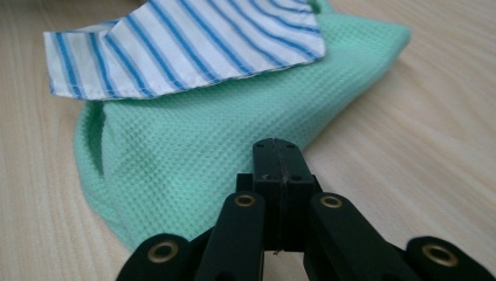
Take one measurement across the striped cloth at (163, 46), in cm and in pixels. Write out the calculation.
Physical size: about 12.6 cm
Endpoints: (49, 72), (313, 13)
Size in pixels = sqrt((313 - 49)^2 + (72 - 13)^2) = 271 px
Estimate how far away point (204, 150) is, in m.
0.09
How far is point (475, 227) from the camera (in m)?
0.11
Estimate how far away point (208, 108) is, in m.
0.09
